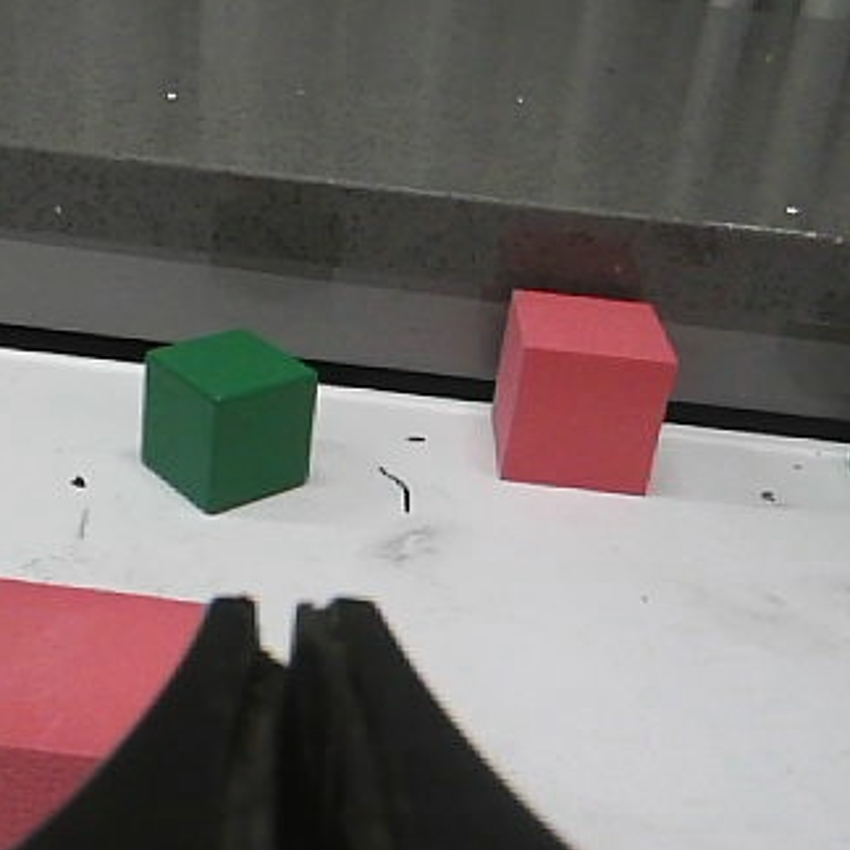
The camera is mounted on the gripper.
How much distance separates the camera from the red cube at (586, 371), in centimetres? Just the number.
49.4

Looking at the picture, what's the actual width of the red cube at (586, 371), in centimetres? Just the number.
6.9

